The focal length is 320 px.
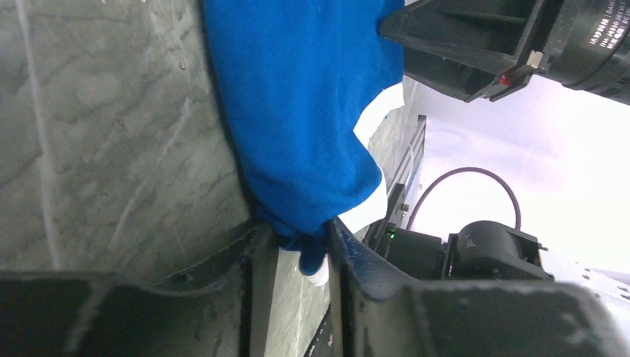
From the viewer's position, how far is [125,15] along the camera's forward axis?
7.5 cm

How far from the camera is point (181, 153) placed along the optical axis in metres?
0.098

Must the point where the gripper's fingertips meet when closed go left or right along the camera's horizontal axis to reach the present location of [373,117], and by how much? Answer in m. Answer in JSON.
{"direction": "right", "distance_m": 0.048}

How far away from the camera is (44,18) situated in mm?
62

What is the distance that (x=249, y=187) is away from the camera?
0.432ft

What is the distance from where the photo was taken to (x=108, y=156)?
0.078m

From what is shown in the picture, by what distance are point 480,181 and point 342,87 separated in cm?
48.5

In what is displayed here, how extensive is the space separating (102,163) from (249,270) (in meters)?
0.045

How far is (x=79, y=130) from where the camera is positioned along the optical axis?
0.233 ft

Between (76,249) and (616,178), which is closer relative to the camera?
(76,249)

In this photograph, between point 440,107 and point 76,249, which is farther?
point 440,107

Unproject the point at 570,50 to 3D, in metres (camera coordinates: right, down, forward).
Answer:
(0.156, -0.079, 0.193)

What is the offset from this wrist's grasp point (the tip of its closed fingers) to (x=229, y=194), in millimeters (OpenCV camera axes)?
(-26, -12, -27)

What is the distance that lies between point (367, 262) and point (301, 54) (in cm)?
8.3

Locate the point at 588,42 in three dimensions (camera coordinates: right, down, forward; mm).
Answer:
(163, -82, 188)

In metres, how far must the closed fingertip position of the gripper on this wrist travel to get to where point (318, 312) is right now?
0.116

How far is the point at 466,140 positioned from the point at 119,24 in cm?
55.9

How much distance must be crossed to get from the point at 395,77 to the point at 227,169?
0.553 ft

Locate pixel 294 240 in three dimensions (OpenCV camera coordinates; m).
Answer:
(-0.009, 0.027, 0.147)

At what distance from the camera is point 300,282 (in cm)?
19.6

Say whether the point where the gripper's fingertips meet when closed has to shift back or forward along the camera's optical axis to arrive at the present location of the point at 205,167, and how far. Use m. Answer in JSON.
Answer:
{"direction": "back", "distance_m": 0.042}

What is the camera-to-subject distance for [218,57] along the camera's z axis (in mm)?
100

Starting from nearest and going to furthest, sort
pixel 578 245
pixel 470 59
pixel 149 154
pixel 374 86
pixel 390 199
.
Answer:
pixel 149 154 < pixel 470 59 < pixel 374 86 < pixel 390 199 < pixel 578 245

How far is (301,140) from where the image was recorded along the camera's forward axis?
0.425ft

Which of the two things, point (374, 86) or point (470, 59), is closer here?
point (470, 59)

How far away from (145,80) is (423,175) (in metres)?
0.594

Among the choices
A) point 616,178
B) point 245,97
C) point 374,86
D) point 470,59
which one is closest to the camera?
point 245,97
